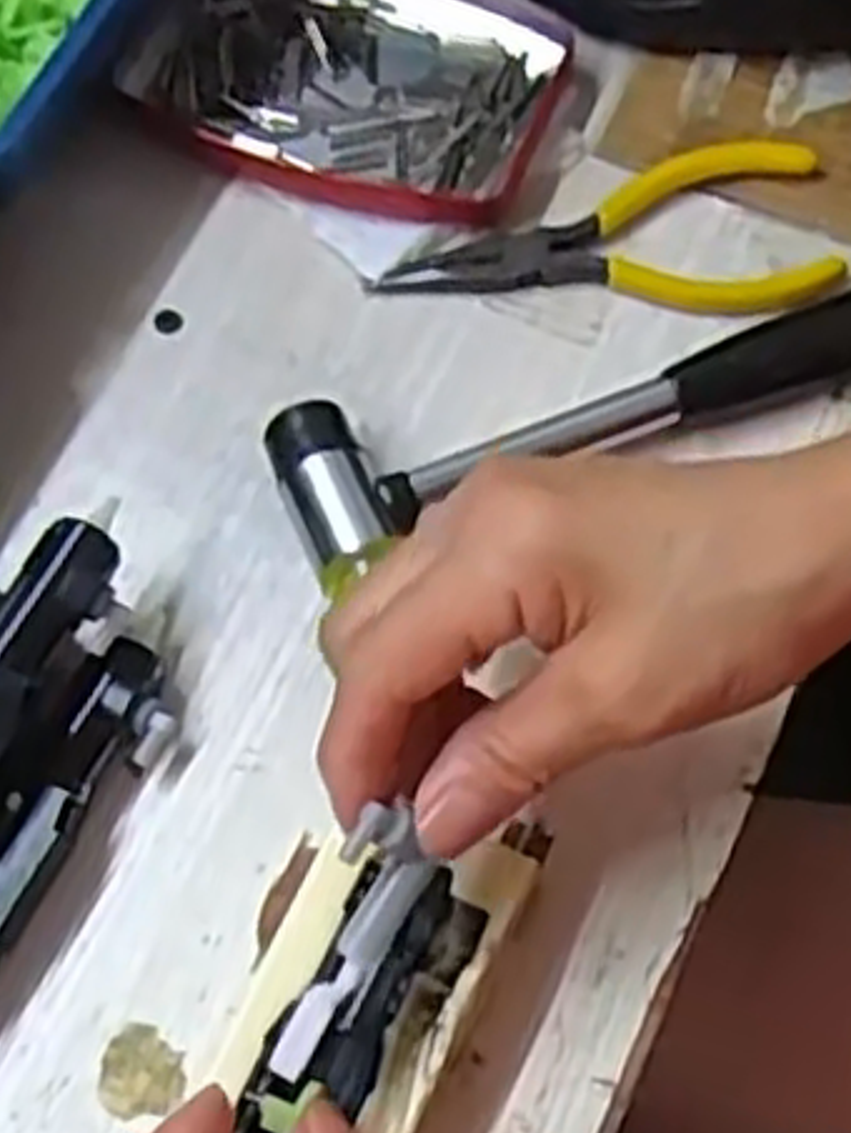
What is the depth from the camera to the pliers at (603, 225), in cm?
41.9
